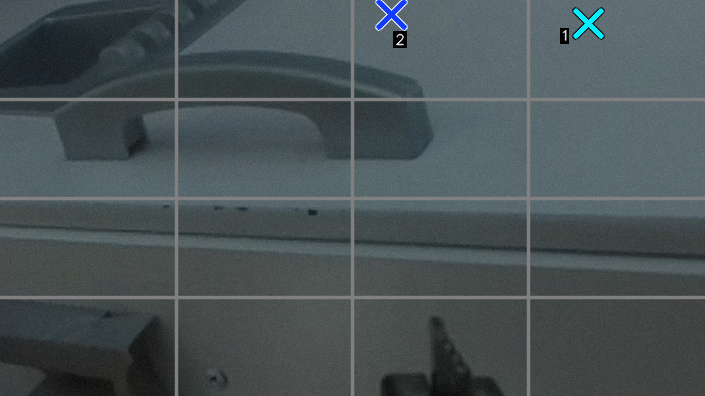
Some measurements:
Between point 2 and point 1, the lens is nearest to point 1.
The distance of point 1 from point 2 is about 81 millimetres.
